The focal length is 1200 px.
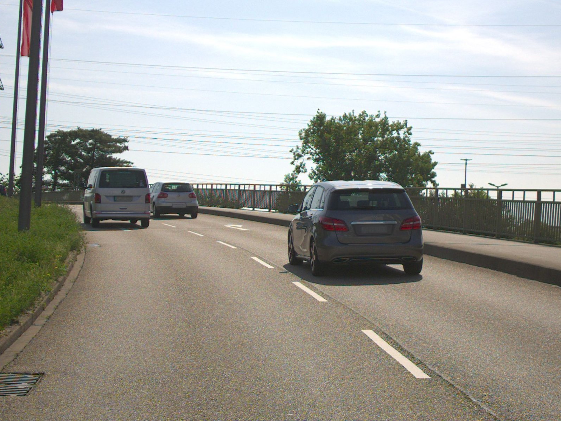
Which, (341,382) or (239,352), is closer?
(341,382)

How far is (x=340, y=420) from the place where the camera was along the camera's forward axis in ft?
26.0

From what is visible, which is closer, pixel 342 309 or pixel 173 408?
pixel 173 408

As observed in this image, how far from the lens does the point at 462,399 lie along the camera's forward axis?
867cm

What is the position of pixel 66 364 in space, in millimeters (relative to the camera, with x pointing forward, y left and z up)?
(10461, 1864, -1331)

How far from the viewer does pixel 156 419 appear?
7960 mm

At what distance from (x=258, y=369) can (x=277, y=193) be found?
146 ft

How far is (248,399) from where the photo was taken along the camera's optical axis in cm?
865

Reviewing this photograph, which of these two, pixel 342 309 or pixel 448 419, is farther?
pixel 342 309

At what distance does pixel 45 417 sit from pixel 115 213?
29.4 meters

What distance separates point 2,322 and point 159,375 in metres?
1.47

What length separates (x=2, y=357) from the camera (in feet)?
34.6

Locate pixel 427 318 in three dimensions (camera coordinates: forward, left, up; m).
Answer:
(13.73, -1.67, -1.22)

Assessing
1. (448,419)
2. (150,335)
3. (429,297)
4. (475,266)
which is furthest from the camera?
(475,266)

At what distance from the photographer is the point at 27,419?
26.6ft

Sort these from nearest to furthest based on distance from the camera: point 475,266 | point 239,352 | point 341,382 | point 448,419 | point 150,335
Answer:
point 448,419 → point 341,382 → point 239,352 → point 150,335 → point 475,266

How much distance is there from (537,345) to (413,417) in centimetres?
373

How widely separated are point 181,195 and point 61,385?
3708 centimetres

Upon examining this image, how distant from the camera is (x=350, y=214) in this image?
18126mm

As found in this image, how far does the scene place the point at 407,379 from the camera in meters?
9.56

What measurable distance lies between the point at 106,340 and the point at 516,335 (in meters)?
4.13

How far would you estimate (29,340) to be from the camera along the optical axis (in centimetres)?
1207

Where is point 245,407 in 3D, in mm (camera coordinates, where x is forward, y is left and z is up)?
(8385, 247, -1365)
